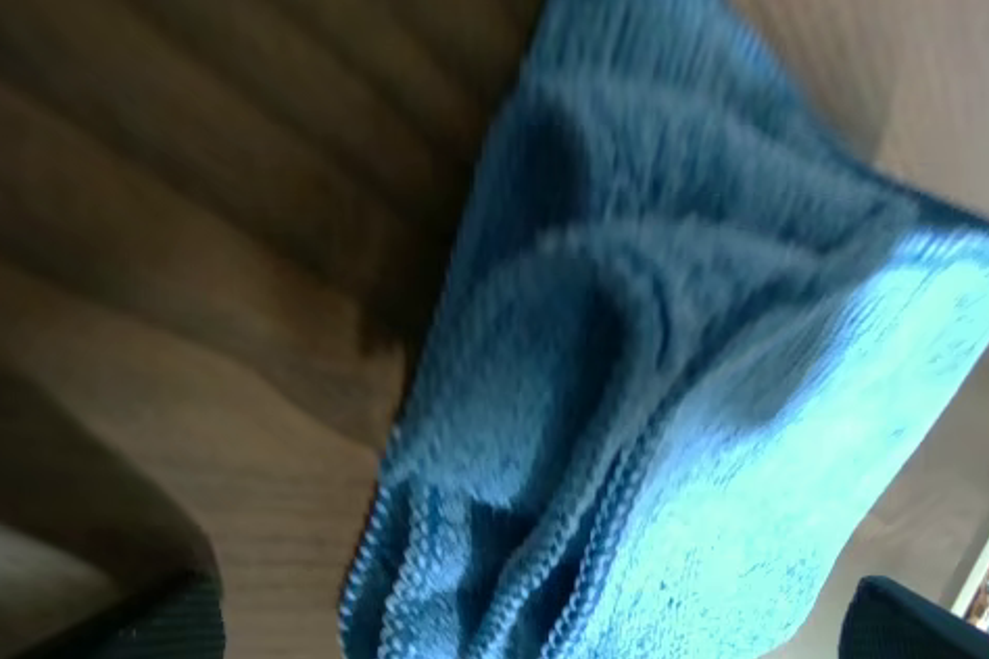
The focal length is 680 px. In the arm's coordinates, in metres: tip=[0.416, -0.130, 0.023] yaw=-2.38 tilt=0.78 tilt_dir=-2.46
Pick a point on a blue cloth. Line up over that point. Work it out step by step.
Blue cloth: at (720, 311)
Where the gripper would land: (446, 548)
Error right in the picture ≈ 0.031 m
Error up in the picture ≈ 0.038 m
Picture right, in the arm's axes = (cos(yaw), sin(yaw)) = (cos(-2.38), sin(-2.38)) = (-0.724, -0.690)
Picture up, in the arm's axes = (-sin(yaw), cos(yaw)) = (0.690, -0.724)
Move = error right × picture right + error up × picture up = 0.031 × (-0.724, -0.690) + 0.038 × (0.690, -0.724) = (0.004, -0.049) m
Goal = tip + move = (0.416, -0.130) + (0.004, -0.049) = (0.420, -0.179) m
Length of the move = √(0.004² + (-0.049)²) = 0.049 m
Lined up before moving (within 0.02 m)? 0.049 ≥ 0.02, so no
